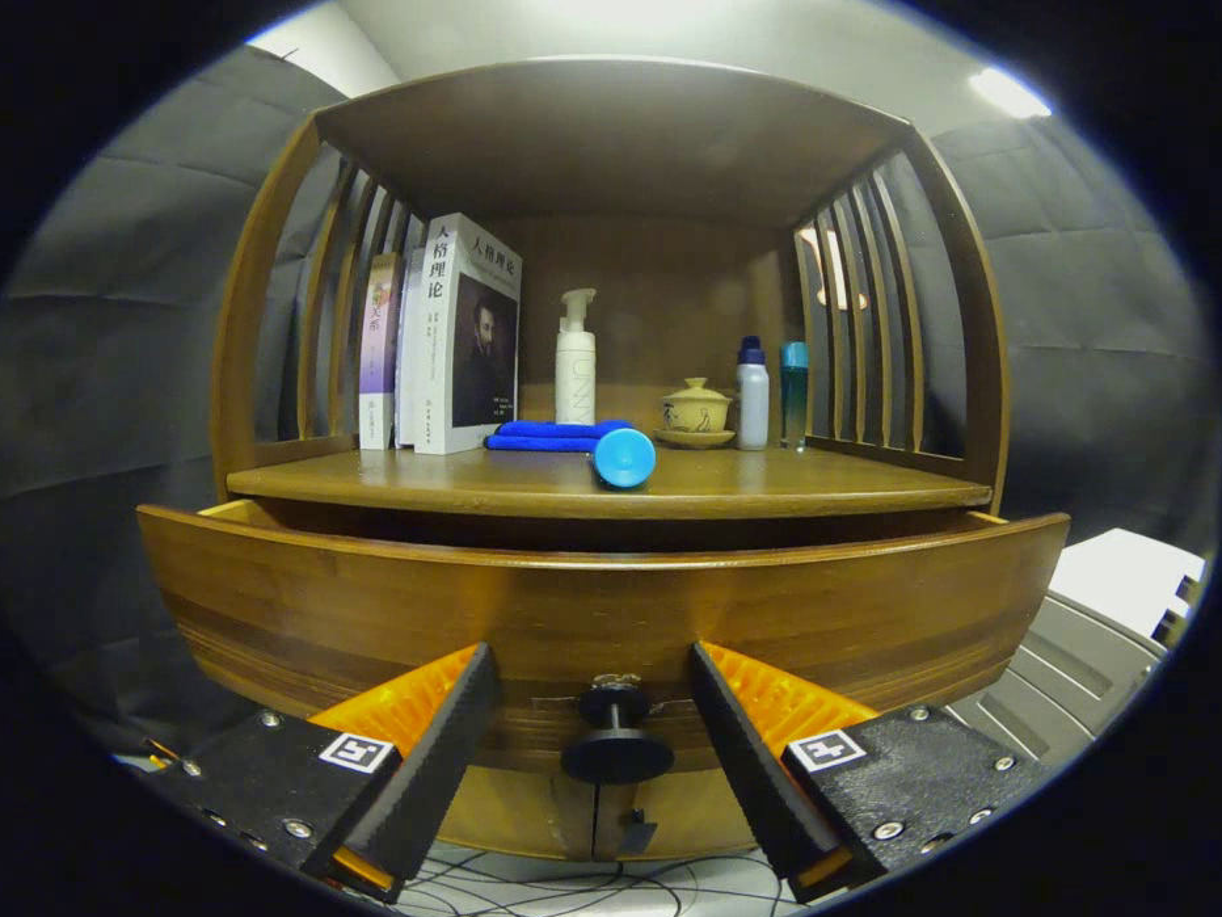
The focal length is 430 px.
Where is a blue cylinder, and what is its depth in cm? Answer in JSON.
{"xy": [624, 457], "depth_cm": 22.4}
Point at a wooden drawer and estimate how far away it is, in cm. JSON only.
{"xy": [370, 609], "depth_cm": 14.3}
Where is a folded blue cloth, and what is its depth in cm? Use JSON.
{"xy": [547, 432], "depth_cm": 40.4}
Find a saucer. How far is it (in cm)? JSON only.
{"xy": [695, 441], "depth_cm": 43.0}
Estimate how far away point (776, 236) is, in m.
0.508
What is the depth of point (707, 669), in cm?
12.2
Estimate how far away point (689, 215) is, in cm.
49.6
